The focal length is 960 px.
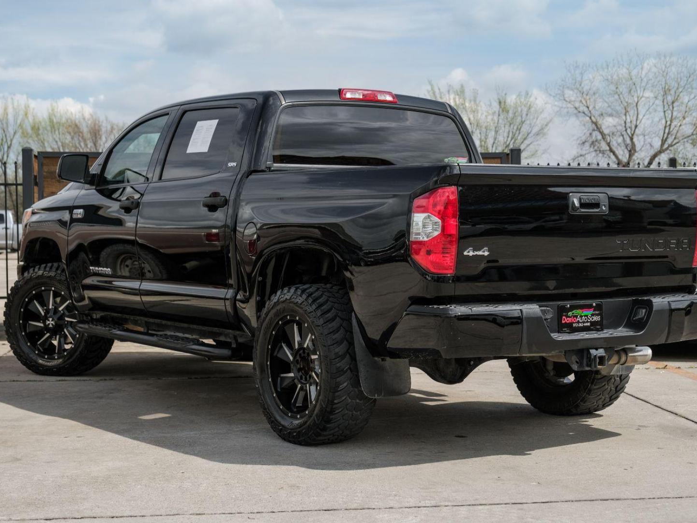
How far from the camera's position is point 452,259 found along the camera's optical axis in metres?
4.49

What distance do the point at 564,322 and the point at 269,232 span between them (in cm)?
167

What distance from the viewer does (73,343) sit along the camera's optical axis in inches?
300

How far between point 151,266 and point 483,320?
8.82ft

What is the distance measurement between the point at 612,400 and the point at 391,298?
2143 mm

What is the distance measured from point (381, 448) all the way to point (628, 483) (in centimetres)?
134

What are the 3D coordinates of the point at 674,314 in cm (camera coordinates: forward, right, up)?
(506, 173, -28)

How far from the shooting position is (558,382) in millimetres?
6109

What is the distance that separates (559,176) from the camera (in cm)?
474

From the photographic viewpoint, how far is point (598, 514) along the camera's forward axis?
4003 millimetres

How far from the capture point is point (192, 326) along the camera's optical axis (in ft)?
20.3

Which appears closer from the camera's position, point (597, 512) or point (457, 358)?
point (597, 512)

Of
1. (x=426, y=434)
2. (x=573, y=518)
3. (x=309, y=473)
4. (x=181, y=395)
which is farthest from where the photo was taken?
(x=181, y=395)

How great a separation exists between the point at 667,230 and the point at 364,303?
171 centimetres

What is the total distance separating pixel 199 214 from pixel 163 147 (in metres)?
0.87

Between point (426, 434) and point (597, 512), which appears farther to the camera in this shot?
point (426, 434)

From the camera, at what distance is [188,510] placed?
406cm

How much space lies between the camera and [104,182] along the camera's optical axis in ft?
23.3

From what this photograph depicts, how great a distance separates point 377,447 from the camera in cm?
526

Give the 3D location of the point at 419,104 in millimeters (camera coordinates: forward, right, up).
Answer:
(6502, 481, 1062)

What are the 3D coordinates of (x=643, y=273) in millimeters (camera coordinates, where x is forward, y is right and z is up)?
(5106, 1576, -66)

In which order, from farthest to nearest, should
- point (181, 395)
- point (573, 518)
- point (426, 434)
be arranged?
point (181, 395)
point (426, 434)
point (573, 518)

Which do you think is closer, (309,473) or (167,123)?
(309,473)
